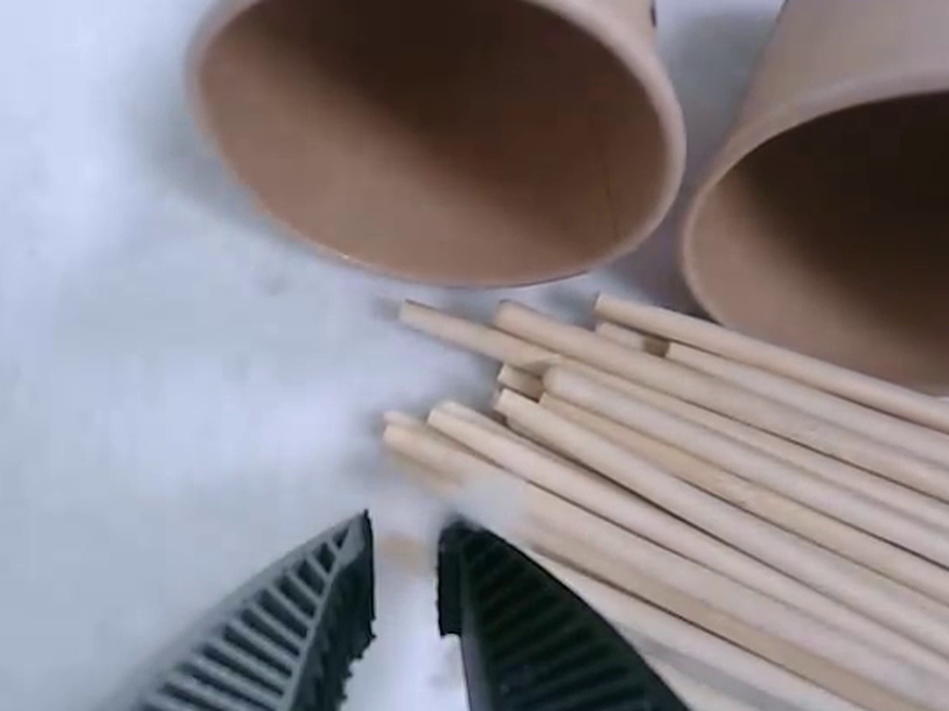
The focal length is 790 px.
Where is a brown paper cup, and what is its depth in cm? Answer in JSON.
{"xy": [831, 245], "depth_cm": 16.1}
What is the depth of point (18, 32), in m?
0.169
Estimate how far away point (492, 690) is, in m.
0.095
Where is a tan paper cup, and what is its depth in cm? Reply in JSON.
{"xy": [456, 122], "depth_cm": 16.3}
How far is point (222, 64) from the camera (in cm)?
11.7
